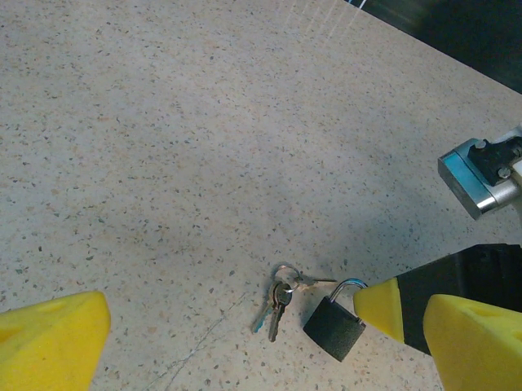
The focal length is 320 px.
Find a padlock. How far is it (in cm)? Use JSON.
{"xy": [334, 329], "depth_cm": 21.6}
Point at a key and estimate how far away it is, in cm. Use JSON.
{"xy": [281, 296], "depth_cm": 22.3}
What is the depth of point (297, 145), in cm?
30.1
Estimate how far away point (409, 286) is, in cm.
17.3
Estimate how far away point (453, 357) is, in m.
0.08
